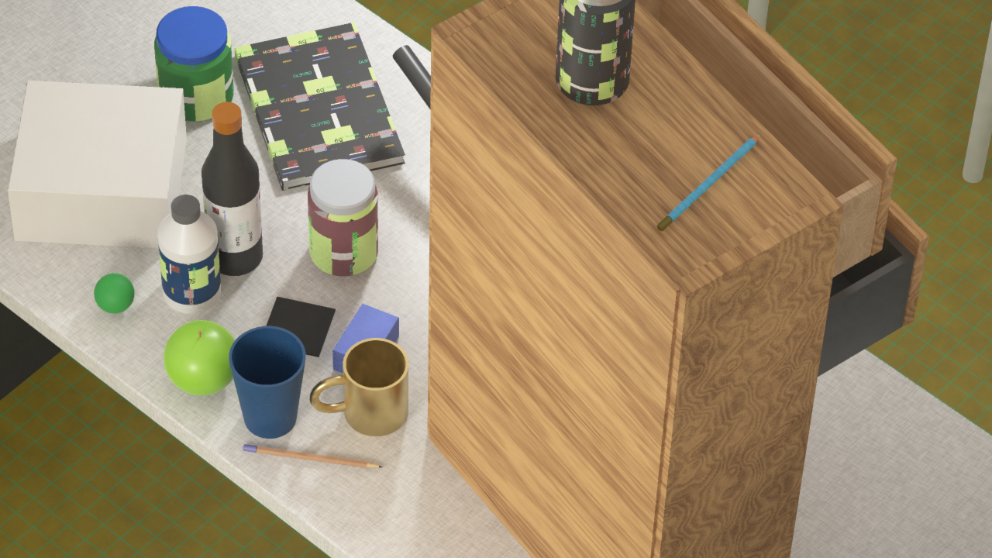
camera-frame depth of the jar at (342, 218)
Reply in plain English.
Relative to the camera, the jar at (342, 218) sits at a depth of 3.72m.
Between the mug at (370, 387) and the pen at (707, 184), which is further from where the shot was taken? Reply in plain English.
In terms of distance to the camera, between the pen at (707, 184) and the mug at (370, 387) the larger belongs to the mug.
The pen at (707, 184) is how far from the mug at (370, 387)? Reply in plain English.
The distance of the mug at (370, 387) from the pen at (707, 184) is about 0.65m.
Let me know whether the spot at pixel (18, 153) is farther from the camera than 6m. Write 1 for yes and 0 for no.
0
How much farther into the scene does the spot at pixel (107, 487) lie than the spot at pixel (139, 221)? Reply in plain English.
Subtracting the depth of the spot at pixel (139, 221) from that of the spot at pixel (107, 487) gives 0.75m.
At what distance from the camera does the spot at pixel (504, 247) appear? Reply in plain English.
The spot at pixel (504, 247) has a depth from the camera of 3.27m.
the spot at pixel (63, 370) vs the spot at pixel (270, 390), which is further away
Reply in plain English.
Of the spot at pixel (63, 370) and the spot at pixel (270, 390), the one farther from the camera is the spot at pixel (63, 370).
